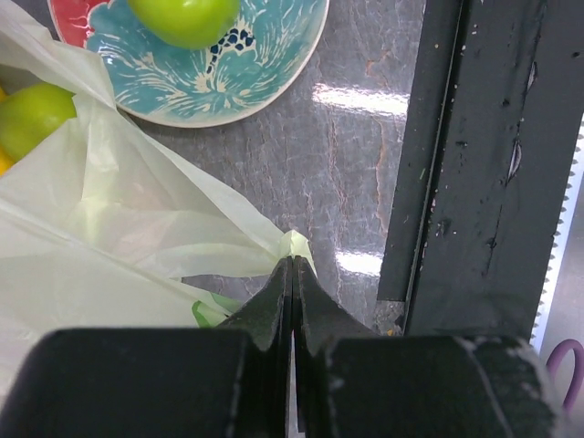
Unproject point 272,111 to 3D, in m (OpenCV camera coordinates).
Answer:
(-0.021, -0.094, 0.310)

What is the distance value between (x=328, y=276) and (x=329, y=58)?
19.1 cm

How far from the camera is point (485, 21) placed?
0.30 meters

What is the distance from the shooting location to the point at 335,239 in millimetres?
325

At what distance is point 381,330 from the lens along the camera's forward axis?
0.35m

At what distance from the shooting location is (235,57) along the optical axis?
292 millimetres

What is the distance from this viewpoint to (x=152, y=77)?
290 mm

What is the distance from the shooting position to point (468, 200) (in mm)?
318

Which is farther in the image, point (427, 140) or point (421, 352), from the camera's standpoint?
point (427, 140)

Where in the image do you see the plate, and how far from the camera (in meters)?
(275, 64), 0.286 meters

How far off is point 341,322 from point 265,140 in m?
0.25

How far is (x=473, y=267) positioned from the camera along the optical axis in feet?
1.07

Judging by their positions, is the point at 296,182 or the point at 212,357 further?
the point at 296,182

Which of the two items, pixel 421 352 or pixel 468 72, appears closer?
pixel 421 352

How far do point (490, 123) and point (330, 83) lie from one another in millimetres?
144

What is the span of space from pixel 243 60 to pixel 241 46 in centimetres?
1.2

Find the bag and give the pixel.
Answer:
[137, 229]

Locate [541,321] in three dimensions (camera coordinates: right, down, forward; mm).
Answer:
(229, 95, 331)

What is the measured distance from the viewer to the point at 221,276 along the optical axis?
32.9cm
